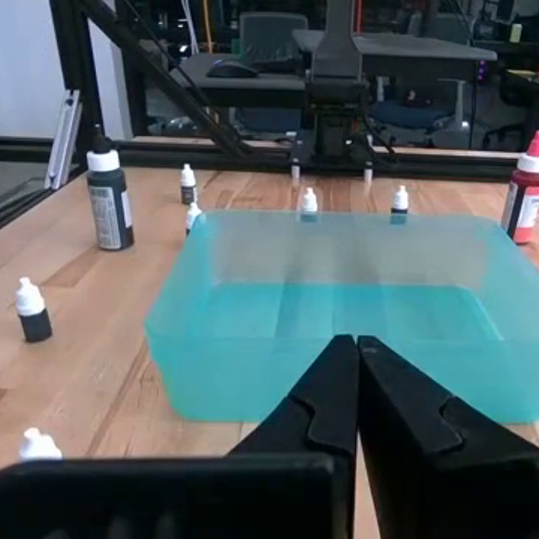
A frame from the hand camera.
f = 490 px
With respect to the gripper tips, the lateral displacement of the bottle @ (526, 186) is 20.7 cm to the right.
Looking down the gripper's axis, the fingertips are behind the bottle @ (526, 186) by 39.5 cm.
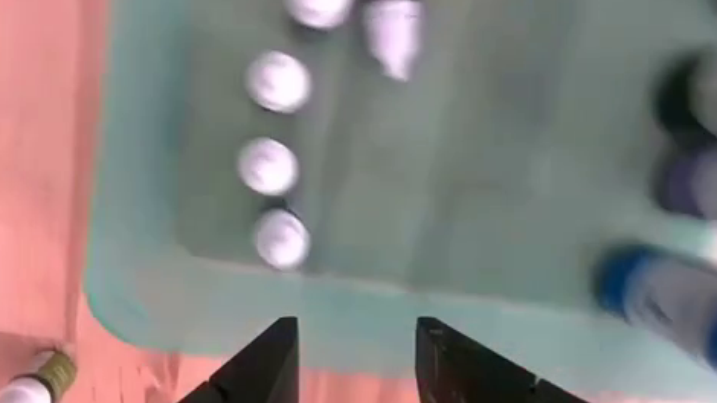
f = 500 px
With respect to the gripper tips, the lateral displacement of the white cap @ (278, 77) is 2.1 cm to the left.
Looking down the gripper's axis, the fingertips are behind the white cap @ (278, 77) by 6.2 cm.
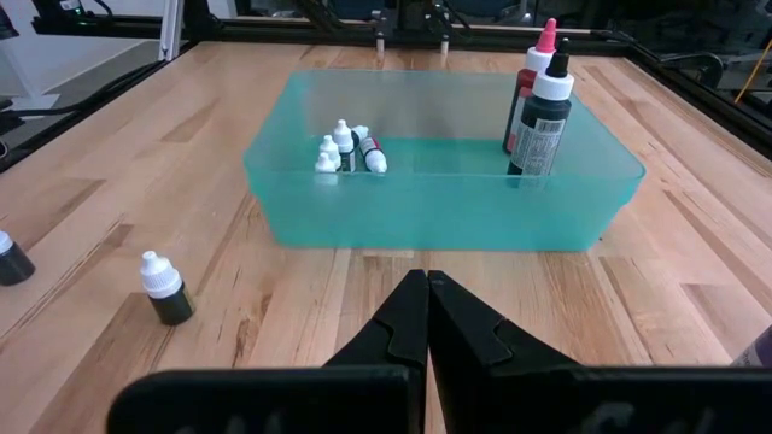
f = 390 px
With respect to the gripper tips, the lateral displacement of the translucent green tray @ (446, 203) is 2.5 cm to the right.
Looking down the gripper's axis, the fingertips are behind the bottle @ (548, 104) by 20.4 cm.
